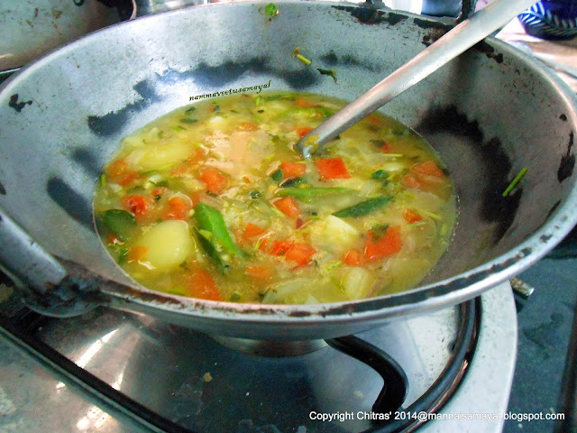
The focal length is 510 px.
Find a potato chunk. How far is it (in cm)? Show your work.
Pixel: (159, 155)
Endpoints: (128, 161), (194, 149)
Span in pixels = sqrt((194 - 128)**2 + (161 - 149)**2) = 67 px
Actual span ~ 4.0 cm
Depth = focal length * actual span / span in pixels = 510 * 4.0 / 67 = 30.4 cm
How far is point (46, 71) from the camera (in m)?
0.26
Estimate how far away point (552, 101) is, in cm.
22.2
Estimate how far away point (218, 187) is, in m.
0.28
